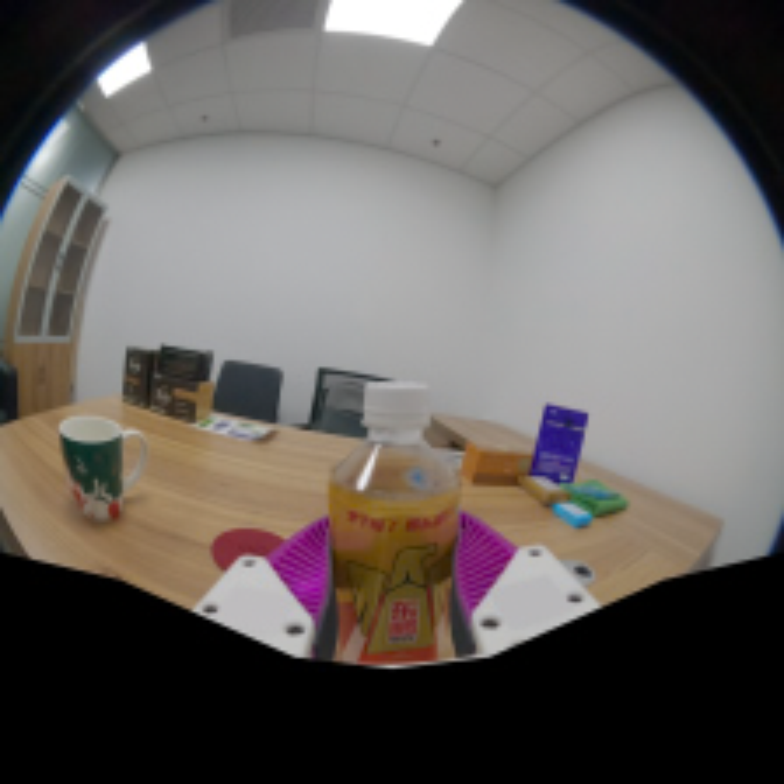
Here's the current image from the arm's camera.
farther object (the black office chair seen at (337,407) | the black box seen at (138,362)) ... The black office chair
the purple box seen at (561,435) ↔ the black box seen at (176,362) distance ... 36.2 inches
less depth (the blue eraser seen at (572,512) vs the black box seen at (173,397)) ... The blue eraser
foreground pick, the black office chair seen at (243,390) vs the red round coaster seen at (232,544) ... The red round coaster
